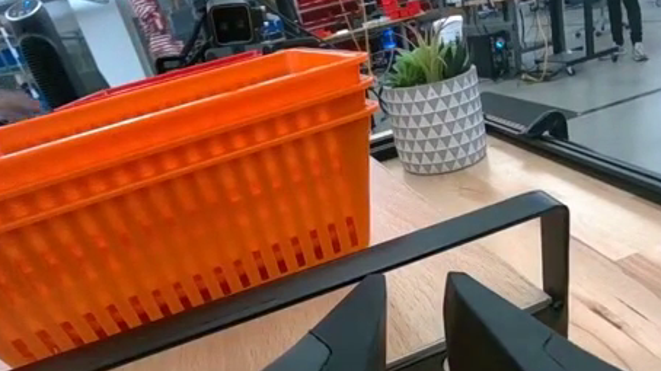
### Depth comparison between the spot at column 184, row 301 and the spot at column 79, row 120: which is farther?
spot at column 79, row 120

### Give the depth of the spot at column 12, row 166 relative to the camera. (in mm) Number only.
138

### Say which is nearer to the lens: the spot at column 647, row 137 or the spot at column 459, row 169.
spot at column 459, row 169

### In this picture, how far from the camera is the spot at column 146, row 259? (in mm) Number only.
161

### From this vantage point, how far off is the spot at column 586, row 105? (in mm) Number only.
2965

